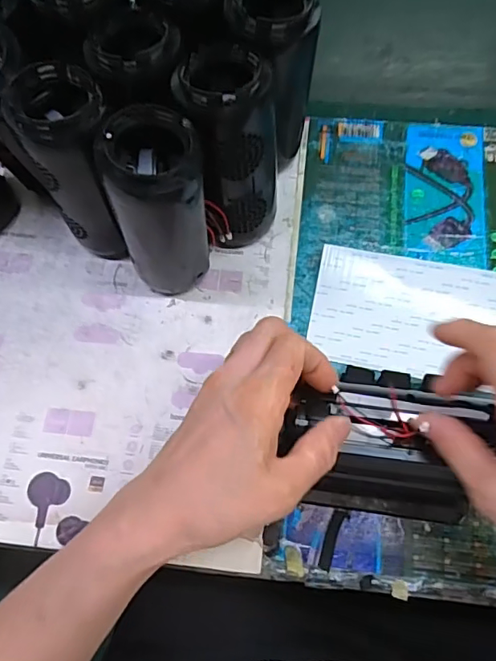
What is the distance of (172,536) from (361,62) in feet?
1.52

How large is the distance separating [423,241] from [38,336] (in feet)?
1.06

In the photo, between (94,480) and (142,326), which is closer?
(94,480)

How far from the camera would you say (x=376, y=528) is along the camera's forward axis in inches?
13.86

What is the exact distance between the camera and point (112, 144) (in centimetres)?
30.1

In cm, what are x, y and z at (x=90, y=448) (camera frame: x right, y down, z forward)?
(-11.5, 8.6, 37.9)

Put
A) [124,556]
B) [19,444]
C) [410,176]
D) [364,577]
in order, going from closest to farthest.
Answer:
[124,556]
[364,577]
[19,444]
[410,176]

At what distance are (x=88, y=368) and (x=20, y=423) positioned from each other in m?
0.06

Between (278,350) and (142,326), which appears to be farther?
(142,326)

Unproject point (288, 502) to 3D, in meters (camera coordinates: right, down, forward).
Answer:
(0.021, 0.088, 0.265)

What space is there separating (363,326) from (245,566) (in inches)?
7.63

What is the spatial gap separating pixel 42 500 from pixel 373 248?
0.32 metres

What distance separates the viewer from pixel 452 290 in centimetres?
40.4

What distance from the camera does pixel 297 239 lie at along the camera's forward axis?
0.43 m

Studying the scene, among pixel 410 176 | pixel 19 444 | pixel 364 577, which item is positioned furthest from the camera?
pixel 410 176

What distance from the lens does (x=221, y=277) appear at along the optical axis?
1.389ft

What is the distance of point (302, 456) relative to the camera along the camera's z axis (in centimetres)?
27.4

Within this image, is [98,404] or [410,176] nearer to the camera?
[98,404]

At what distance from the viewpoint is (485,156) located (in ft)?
1.49

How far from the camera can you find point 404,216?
1.449ft

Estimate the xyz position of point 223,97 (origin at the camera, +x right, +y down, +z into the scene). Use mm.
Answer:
(-14, -138, 306)

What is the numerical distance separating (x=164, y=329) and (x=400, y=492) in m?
0.21

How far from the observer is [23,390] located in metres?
0.40
